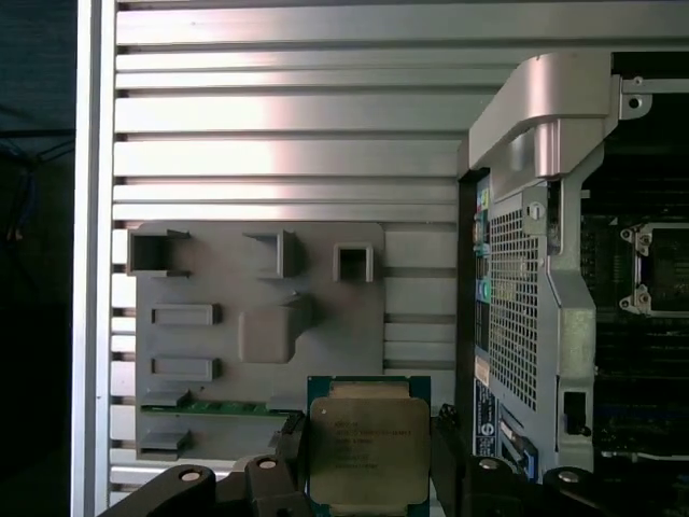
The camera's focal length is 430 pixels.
Which is farther away in this picture, the grey fixture or the black cpu socket? -> The black cpu socket
To pick up the grey fixture, how wide is it across? No need to be exact. Say it as you would aloud. -> Twenty-two centimetres
the depth at the green memory stick? No need to be exact. Say it as you would aloud. -> Thirty-six centimetres
